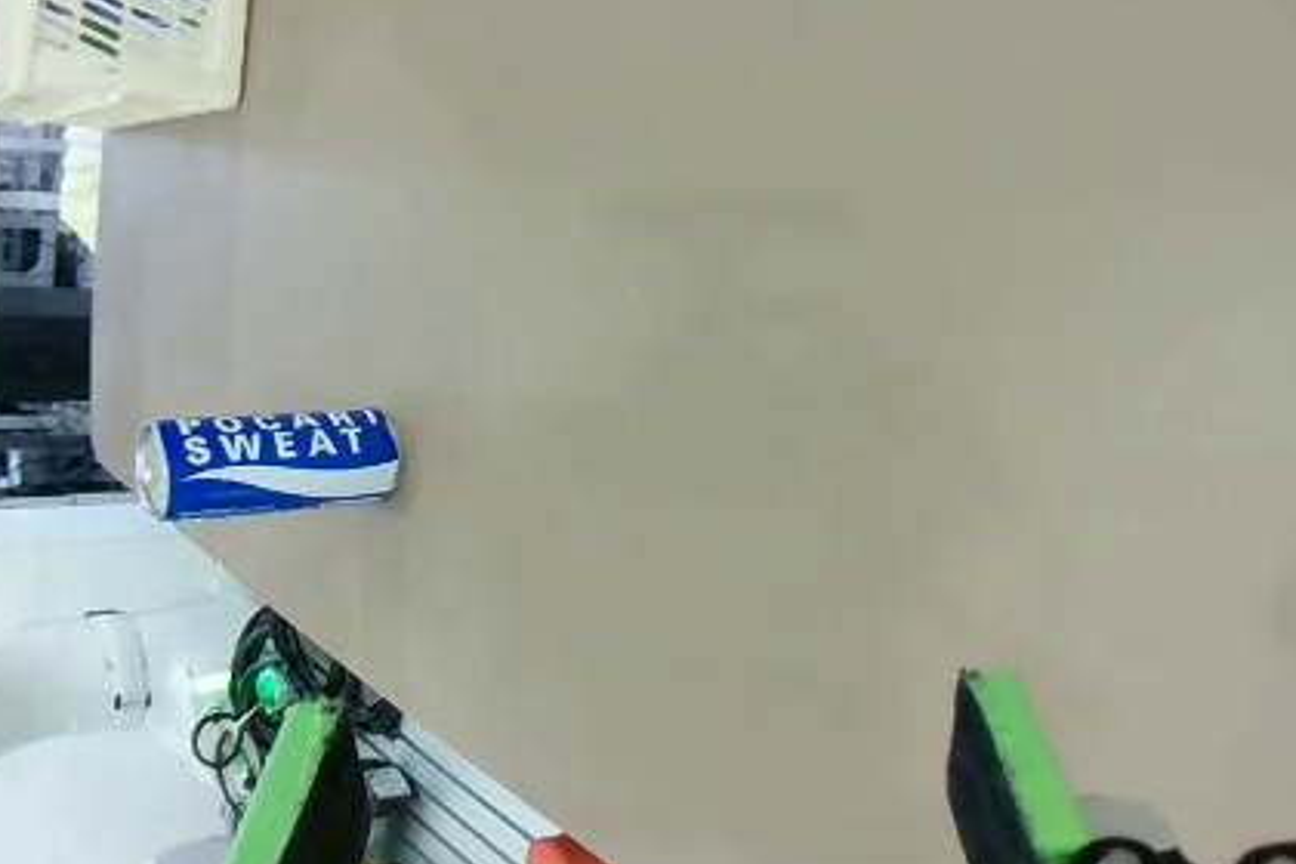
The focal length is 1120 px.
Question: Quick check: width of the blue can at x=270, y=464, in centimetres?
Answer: 4.5 cm

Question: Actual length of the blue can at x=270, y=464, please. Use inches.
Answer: 5.0 in

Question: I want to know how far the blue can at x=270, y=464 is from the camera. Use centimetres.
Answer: 50.6 cm

